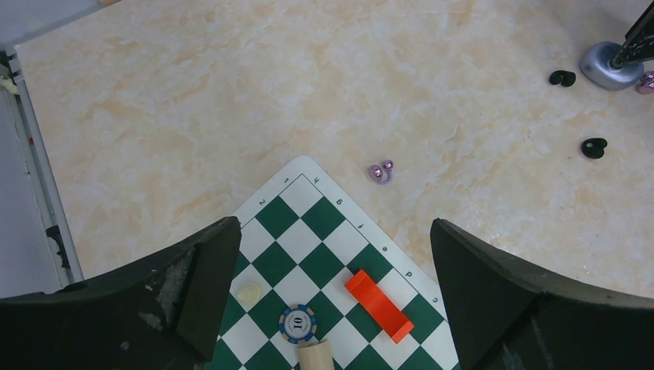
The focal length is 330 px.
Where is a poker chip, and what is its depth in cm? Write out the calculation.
Position in the image: (298, 324)
Opposite edges: (298, 304), (298, 343)
Size in the image = 343 - 304 = 39 px
True size ≈ 3.9 cm
Depth = focal length × true size / size in the image = 330 × 3.9 / 39 = 33.0 cm
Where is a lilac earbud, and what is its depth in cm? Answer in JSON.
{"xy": [375, 173], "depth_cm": 38.0}
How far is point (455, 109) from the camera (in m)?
0.406
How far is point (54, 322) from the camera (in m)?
0.053
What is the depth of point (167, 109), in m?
0.426
